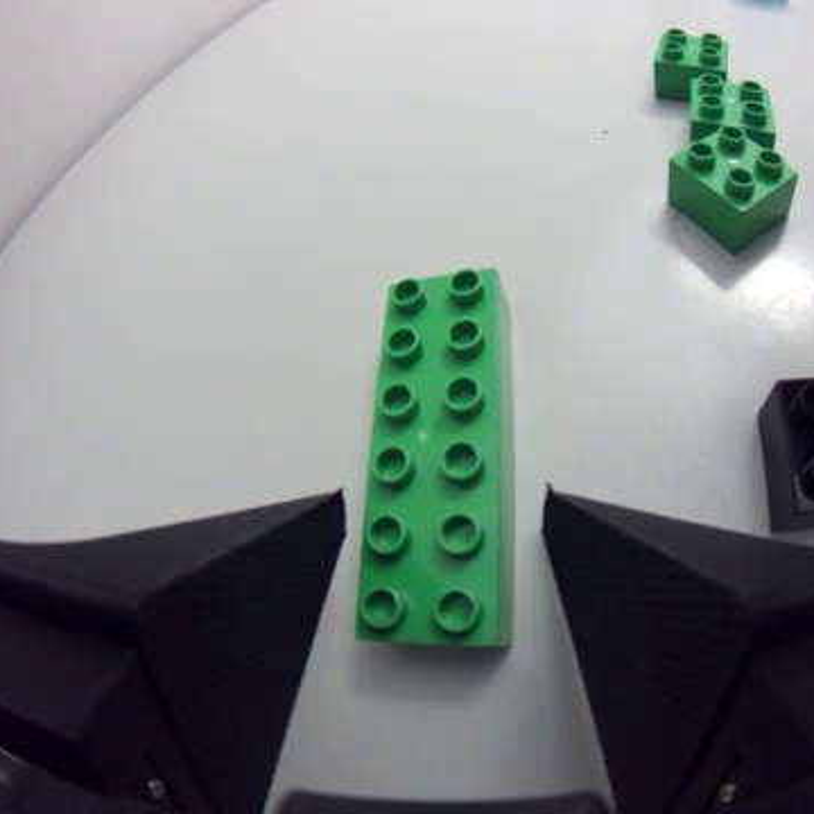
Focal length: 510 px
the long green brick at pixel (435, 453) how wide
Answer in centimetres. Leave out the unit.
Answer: 3.2
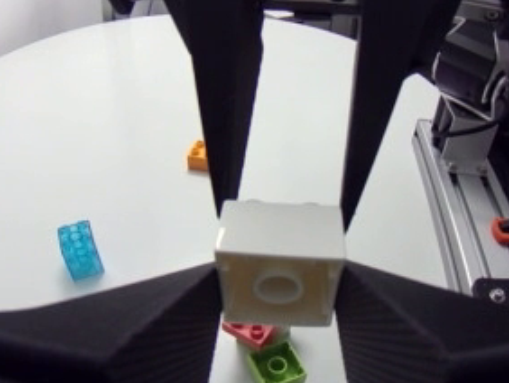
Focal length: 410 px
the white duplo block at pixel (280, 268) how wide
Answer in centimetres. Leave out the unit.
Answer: 3.0
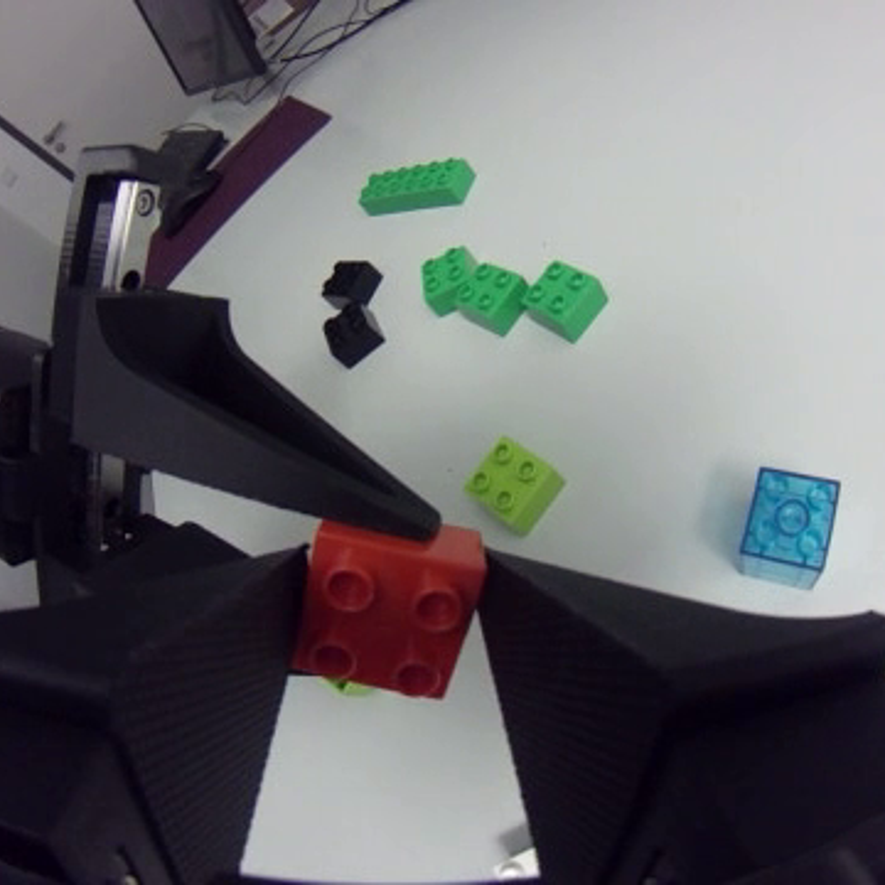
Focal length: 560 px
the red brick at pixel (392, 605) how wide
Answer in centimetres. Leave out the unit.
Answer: 3.1
